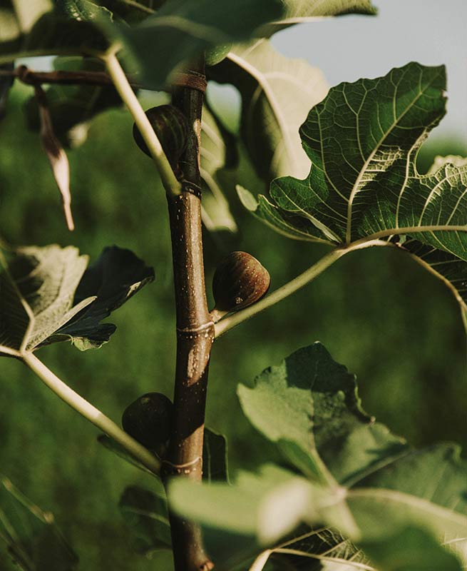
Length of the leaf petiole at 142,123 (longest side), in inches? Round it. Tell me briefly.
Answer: Physically, the leaf petiole at 142,123 is about 3 inches in length.
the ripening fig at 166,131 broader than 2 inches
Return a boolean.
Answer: false
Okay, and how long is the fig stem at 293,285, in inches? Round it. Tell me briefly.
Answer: Taking its longest dimension, the fig stem at 293,285 measures about 5 inches.
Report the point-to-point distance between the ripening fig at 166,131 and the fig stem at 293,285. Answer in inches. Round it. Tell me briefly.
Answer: Between the ripening fig at 166,131 and the fig stem at 293,285, the distance is 5 inches.
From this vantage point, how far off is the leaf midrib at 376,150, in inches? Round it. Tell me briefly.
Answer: The distance from the camera to the leaf midrib at 376,150 is 23 inches.
